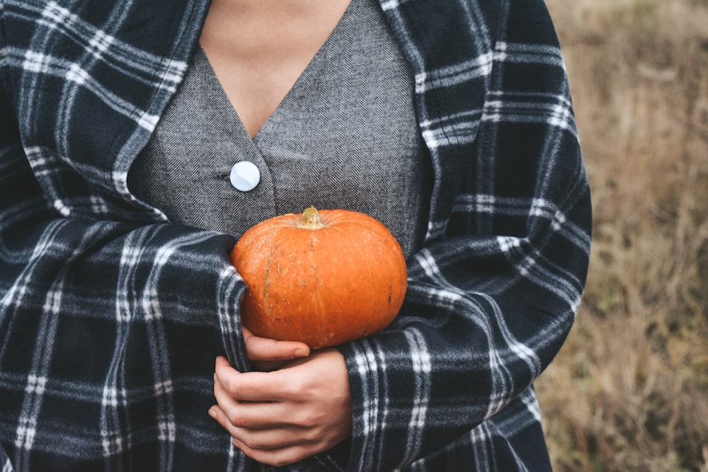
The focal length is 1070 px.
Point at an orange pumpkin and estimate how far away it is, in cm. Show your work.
Position in the image: (320, 277)
Edge pixels: (243, 278), (406, 275)
Size in pixels = sqrt((406 - 243)^2 + (278 - 275)^2) = 163 px
True size ≈ 14.5 cm
Distance = focal length * true size / size in pixels = 1070 * 14.5 / 163 = 95.2 cm
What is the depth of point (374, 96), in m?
1.031
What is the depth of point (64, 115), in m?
1.009
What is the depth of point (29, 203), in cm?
107.0
